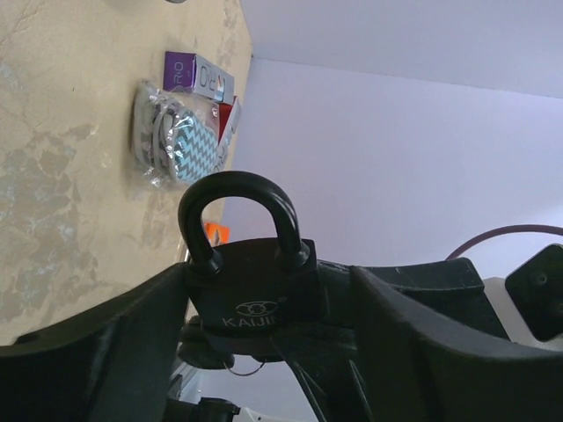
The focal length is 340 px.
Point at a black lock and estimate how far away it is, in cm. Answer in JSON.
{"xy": [257, 286], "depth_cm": 12.7}
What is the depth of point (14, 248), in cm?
24.9
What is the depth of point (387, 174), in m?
0.869
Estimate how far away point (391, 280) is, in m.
0.179
